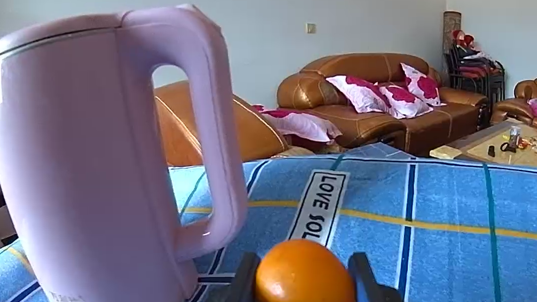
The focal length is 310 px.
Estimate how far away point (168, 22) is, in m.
0.139
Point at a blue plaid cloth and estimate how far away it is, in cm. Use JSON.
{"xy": [448, 233], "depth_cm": 23.7}
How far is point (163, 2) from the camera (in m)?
1.658
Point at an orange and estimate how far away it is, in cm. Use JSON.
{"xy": [305, 290], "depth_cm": 9.5}
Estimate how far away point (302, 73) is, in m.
2.394
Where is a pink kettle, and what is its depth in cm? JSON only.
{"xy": [70, 103], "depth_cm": 12.4}
